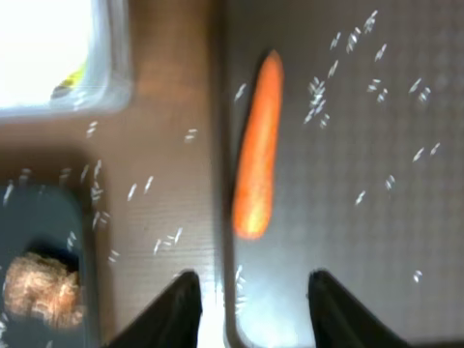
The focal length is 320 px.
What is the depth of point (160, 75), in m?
0.243
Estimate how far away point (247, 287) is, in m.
0.264
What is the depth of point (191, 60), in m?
0.244
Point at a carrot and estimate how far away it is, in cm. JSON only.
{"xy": [253, 196], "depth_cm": 23.3}
